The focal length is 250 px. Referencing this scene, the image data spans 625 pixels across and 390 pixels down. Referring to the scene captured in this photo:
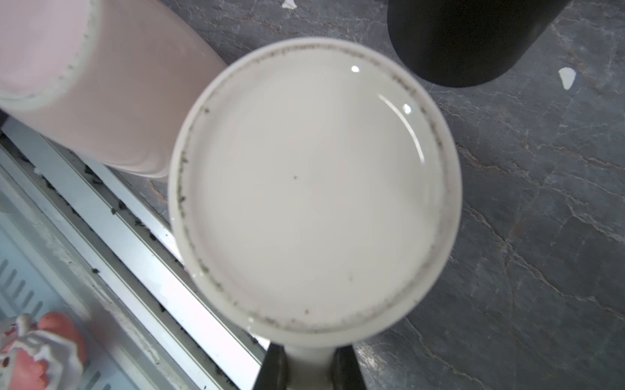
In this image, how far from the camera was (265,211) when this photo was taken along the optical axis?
0.233 ft

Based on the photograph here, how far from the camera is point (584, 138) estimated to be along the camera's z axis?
0.487 feet

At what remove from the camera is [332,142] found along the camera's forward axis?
72 mm

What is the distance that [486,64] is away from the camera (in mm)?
140

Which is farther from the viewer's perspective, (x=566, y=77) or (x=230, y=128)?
(x=566, y=77)

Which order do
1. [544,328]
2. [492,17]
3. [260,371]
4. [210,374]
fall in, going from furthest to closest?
1. [210,374]
2. [544,328]
3. [492,17]
4. [260,371]

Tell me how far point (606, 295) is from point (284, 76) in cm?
20.2

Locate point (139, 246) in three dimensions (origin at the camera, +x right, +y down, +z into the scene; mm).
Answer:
(-124, 35, 180)

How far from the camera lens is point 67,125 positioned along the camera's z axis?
0.288 feet

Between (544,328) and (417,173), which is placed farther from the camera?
(544,328)

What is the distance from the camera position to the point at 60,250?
18.5 centimetres

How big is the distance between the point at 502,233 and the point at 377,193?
0.13m

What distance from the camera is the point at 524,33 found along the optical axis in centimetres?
12.1

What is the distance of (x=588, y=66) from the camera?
0.15 meters

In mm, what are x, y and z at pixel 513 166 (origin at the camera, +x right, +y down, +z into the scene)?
(120, -16, 152)

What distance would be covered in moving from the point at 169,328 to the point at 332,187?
0.560 ft

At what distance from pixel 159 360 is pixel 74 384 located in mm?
45

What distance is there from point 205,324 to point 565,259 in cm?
22.3

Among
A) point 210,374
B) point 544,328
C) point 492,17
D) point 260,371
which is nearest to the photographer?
point 260,371

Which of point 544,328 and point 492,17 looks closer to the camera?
point 492,17

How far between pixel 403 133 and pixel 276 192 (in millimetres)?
39

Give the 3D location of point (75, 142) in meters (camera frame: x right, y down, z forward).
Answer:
(-0.090, -0.019, 0.095)

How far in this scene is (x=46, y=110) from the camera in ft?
0.27
